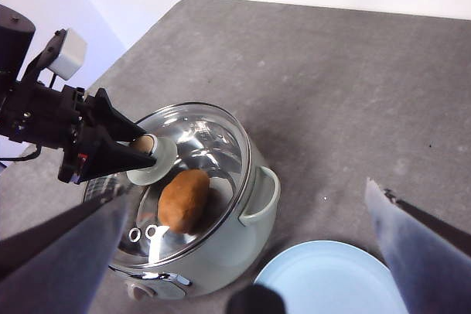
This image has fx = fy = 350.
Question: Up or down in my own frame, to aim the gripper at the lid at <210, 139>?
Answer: Down

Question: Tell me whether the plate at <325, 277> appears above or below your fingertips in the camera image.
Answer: Below

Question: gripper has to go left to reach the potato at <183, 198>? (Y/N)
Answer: Y

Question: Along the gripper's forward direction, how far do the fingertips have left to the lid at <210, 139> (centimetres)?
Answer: 37.3 centimetres

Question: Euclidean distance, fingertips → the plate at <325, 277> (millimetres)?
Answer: 360 millimetres

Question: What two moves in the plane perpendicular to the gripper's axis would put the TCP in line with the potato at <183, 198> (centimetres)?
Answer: Left 8.9 centimetres / down 18.7 centimetres

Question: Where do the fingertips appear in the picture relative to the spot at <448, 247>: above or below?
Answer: Above

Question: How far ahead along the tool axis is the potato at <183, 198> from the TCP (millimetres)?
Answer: 287 millimetres

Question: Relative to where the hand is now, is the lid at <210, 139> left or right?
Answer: Left

